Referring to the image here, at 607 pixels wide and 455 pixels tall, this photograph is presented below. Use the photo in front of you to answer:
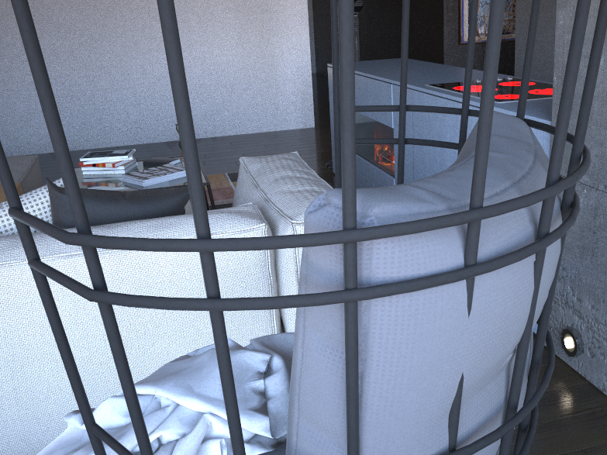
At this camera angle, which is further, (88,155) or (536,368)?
(88,155)

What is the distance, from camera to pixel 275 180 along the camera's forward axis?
99.7 inches

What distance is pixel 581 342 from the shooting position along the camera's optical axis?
2276 millimetres

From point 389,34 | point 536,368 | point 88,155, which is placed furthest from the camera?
point 389,34

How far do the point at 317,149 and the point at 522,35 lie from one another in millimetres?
2365

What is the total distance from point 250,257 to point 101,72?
5.23 metres

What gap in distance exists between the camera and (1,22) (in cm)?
640

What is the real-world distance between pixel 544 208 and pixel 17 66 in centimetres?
670

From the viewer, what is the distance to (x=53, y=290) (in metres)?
1.94

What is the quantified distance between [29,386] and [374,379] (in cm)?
159

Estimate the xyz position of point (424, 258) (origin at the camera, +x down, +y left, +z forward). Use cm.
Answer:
(3, -11, 61)

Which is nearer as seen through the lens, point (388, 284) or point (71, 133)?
point (388, 284)

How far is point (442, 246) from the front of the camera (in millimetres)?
617

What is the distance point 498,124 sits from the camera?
36.8 inches

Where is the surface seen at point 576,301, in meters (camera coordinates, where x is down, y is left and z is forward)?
(0.25, -0.92, 2.29)

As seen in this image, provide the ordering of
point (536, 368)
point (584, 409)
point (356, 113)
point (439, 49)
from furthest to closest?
1. point (439, 49)
2. point (356, 113)
3. point (584, 409)
4. point (536, 368)

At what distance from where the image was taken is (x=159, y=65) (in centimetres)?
681

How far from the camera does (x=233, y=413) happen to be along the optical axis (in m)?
0.65

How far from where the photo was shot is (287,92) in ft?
23.6

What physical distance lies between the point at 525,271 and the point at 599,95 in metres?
1.55

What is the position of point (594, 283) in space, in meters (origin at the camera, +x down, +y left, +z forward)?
(0.18, -0.94, 2.17)

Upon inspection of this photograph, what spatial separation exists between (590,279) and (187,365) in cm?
160

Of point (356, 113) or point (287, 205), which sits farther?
point (356, 113)
